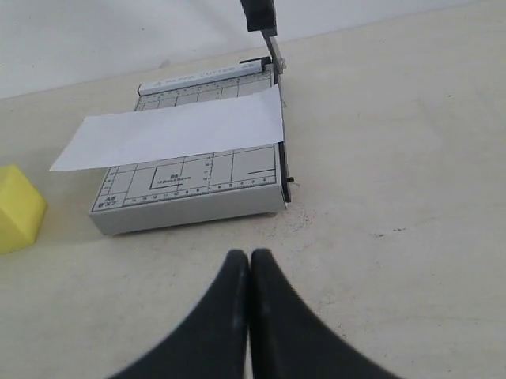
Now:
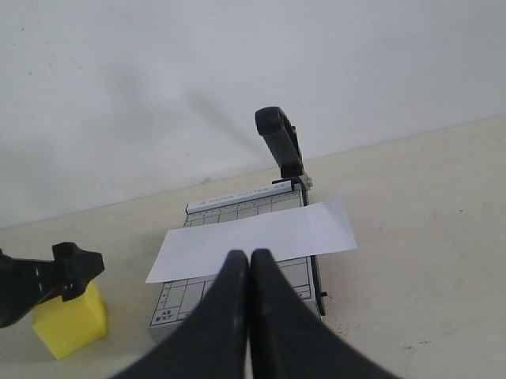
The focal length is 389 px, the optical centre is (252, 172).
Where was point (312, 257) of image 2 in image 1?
[280, 143]
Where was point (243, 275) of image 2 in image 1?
on the gripper
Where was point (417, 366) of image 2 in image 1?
[388, 254]
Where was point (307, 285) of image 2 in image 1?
[273, 170]
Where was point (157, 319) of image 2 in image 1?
[100, 205]
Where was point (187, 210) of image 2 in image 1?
[140, 91]
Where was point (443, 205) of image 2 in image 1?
[431, 90]
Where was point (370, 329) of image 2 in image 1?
[339, 217]
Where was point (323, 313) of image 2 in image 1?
[289, 200]
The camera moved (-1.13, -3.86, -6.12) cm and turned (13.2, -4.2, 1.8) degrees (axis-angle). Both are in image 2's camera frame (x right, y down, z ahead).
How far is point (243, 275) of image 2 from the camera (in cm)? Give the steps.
In image 1: it moves with the camera, so can't triangulate
Estimated depth ~ 9.8 cm
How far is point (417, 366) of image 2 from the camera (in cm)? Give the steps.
In image 1: (388, 254)
Lens distortion: small
Without the rotation = (388, 254) rotated by (-13.2, 4.2, -1.8) degrees = (438, 353)
Disparity in x = 438 - 417 = 21 px
Pixels from centre = 438 - 252 = 186 px
Depth = (focal length * move right - pixels from centre * move ahead) / disparity = (389 * (-1.13) - 186 * (-6.12)) / 21 = (-439.57 - (-1138.32)) / 21 = 698.75 / 21 = 33.3 cm
